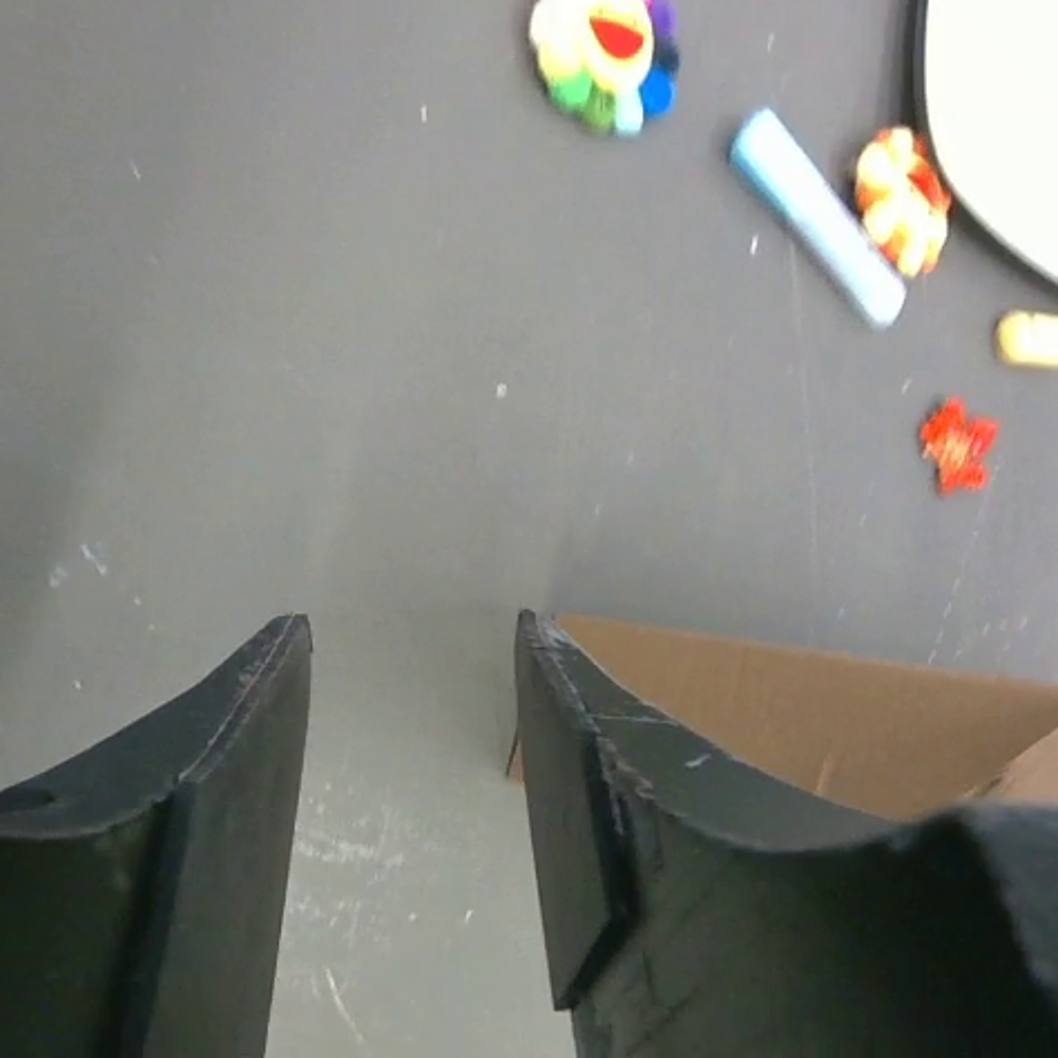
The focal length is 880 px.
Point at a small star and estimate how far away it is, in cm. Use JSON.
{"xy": [956, 438], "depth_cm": 42.9}
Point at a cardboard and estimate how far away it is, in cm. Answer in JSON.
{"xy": [891, 766], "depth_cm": 18.6}
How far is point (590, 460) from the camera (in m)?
0.337
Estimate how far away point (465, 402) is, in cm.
31.6
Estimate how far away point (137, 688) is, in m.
0.255
